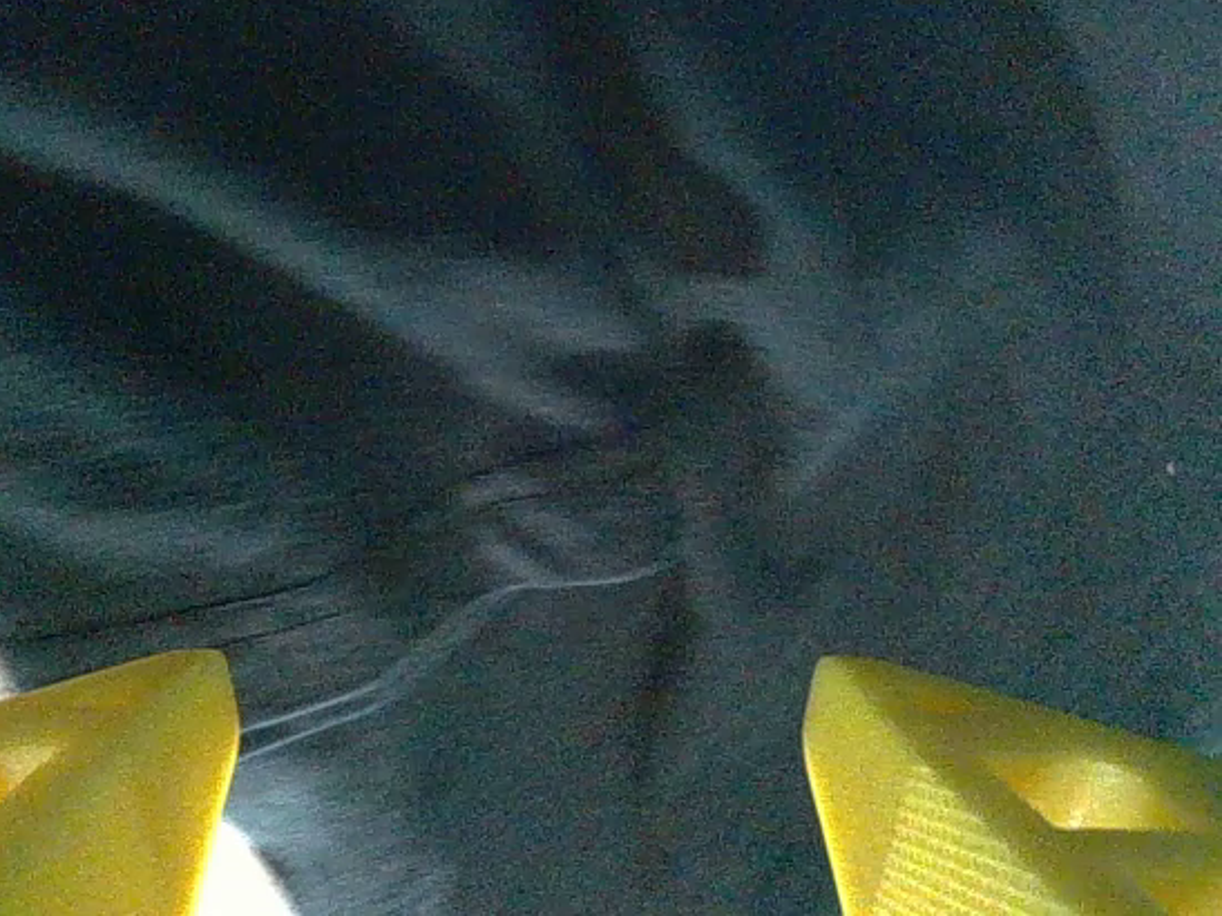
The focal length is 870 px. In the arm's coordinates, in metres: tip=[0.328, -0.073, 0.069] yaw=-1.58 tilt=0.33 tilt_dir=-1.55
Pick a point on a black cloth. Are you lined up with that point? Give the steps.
Black cloth: at (530, 300)
Spot straight below the gripper: (416, 458)
Offset right in the image ~ 0.018 m
Offset up in the image ~ 0.025 m
Image right, in the arm's axes = (cos(yaw), sin(yaw)) = (cos(-1.58), sin(-1.58)) = (-0.009, -1.000)
Image up, in the arm's axes = (-sin(yaw), cos(yaw)) = (1.000, -0.009)
Move = offset right * image right + offset up * image up = 0.018 * (-0.009, -1.000) + 0.025 * (1.000, -0.009) = (0.025, -0.018) m
New position = tip + move = (0.328, -0.073) + (0.025, -0.018) = (0.353, -0.091) m
Distance to move = sqrt(0.025**2 + (-0.018)**2) = 0.031 m
Lined up (within 0.02 m)? 0.031 >= 0.02, so no
